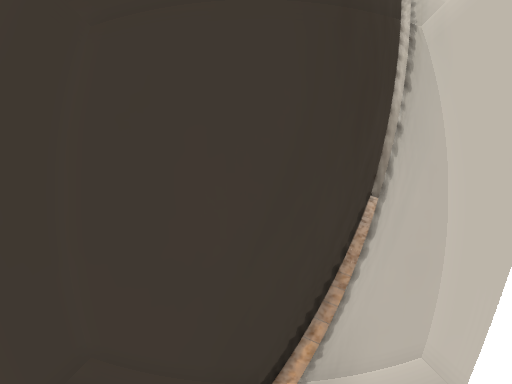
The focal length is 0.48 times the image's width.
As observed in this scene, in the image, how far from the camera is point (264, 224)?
0.17 metres

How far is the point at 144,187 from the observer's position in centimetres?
7.8

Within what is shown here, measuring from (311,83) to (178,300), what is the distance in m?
0.17

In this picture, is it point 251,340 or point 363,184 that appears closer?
point 251,340

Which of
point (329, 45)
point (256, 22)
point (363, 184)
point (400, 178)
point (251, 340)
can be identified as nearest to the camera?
point (256, 22)

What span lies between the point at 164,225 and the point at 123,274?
0.03 metres

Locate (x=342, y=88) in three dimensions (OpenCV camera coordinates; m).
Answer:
(0.100, -0.120, 0.255)

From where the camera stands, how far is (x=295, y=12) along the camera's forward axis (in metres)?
0.12

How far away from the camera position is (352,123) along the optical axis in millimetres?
358

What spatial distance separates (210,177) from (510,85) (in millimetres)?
105

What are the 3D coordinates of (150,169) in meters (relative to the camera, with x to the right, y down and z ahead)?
(-0.036, -0.008, 0.078)

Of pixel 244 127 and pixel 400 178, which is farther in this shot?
pixel 400 178

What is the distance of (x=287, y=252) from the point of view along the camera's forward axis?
24.9 cm

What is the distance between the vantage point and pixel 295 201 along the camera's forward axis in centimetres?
21.9

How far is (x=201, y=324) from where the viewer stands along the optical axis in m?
0.14

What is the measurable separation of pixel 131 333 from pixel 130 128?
0.09 metres

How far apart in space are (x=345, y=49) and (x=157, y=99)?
243 mm

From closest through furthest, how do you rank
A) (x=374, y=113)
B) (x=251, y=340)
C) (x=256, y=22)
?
(x=256, y=22), (x=251, y=340), (x=374, y=113)

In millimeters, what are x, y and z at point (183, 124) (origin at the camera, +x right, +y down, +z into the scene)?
(-27, -25, 85)

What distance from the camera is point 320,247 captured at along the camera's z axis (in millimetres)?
426

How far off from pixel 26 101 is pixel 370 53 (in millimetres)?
492

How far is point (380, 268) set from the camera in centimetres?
8.9

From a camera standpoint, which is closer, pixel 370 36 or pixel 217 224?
pixel 217 224
